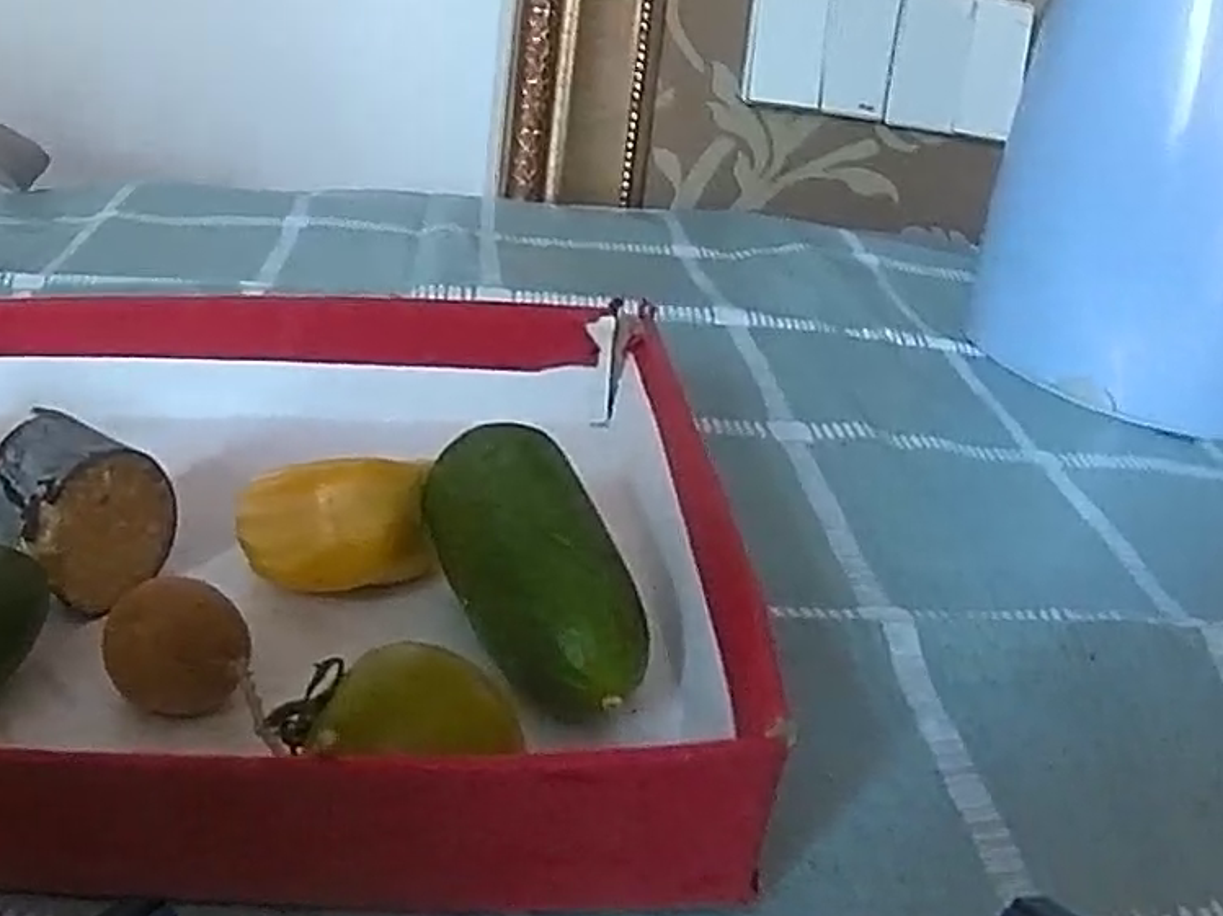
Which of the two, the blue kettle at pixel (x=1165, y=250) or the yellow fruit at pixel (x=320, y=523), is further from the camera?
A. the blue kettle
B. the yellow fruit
A

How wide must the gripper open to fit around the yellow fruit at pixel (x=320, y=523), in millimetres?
27 mm

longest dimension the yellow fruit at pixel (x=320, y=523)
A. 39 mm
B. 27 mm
A

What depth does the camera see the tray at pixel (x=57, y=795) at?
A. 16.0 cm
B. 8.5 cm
A

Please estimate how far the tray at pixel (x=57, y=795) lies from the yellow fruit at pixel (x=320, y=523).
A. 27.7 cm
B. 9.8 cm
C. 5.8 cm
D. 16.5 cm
B

